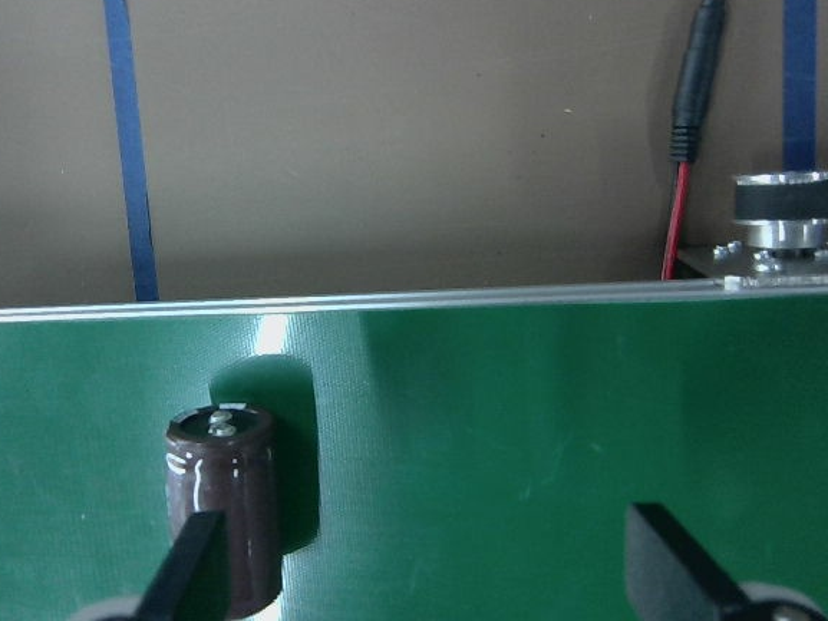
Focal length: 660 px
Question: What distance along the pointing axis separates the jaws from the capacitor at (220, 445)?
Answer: 2.4 centimetres

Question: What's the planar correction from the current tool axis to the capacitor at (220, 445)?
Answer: 5.4 centimetres to the left; 1.1 centimetres up

